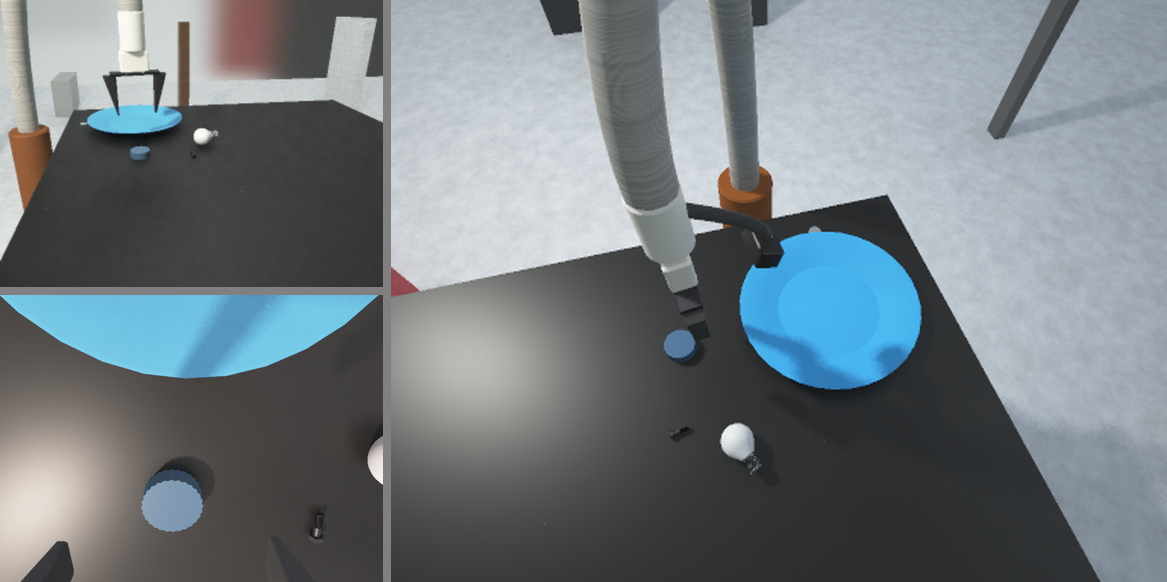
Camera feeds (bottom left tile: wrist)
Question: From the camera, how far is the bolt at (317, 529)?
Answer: 8.1 in.

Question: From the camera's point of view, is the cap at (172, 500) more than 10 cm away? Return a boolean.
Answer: True

